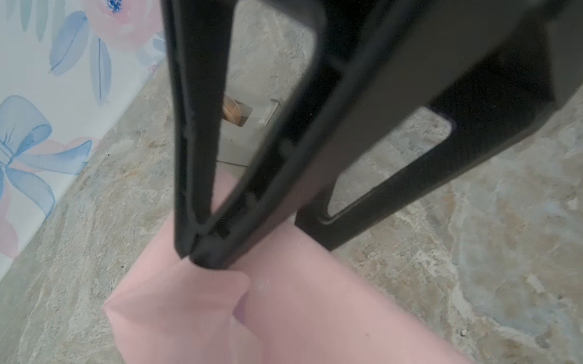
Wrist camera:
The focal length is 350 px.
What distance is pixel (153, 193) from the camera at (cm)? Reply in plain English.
Close to 37 cm.
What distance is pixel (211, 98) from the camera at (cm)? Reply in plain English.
Close to 8 cm.
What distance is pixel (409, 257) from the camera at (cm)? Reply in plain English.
Close to 23 cm.
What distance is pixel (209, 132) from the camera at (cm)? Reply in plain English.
Close to 8 cm.
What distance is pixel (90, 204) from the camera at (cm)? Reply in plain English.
Close to 40 cm.
